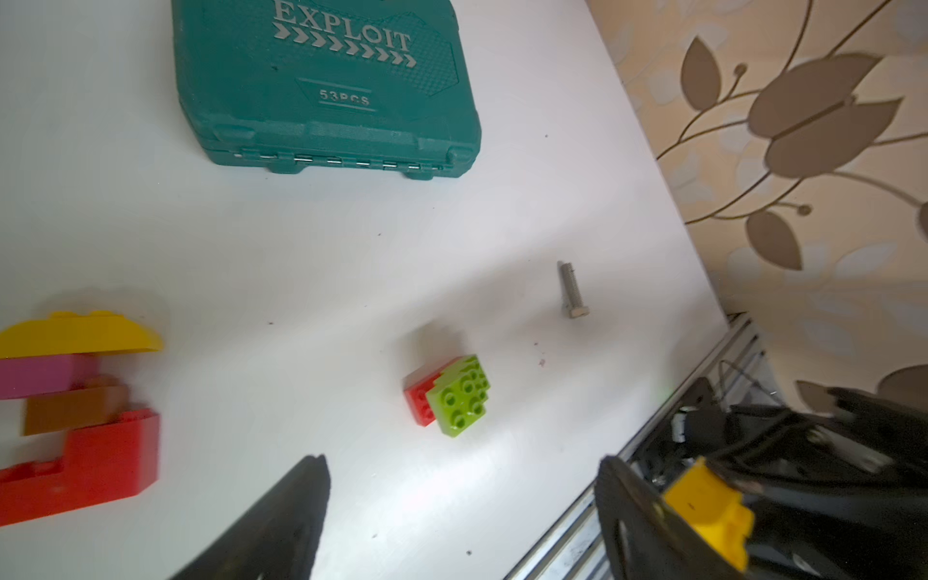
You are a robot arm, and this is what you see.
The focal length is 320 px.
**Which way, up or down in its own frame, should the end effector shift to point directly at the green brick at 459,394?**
down

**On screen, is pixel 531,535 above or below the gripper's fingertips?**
below

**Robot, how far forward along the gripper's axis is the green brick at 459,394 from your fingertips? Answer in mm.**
122 mm

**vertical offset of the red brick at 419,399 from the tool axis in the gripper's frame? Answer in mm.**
111 mm down

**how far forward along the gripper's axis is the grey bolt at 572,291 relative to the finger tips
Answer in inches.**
11.4 in

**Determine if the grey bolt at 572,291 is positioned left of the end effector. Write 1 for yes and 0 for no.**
0

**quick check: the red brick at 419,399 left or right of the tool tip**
left

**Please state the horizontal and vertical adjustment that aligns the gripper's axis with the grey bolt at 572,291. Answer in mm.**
133 mm right and 92 mm down

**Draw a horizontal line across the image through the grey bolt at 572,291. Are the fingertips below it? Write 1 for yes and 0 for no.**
1

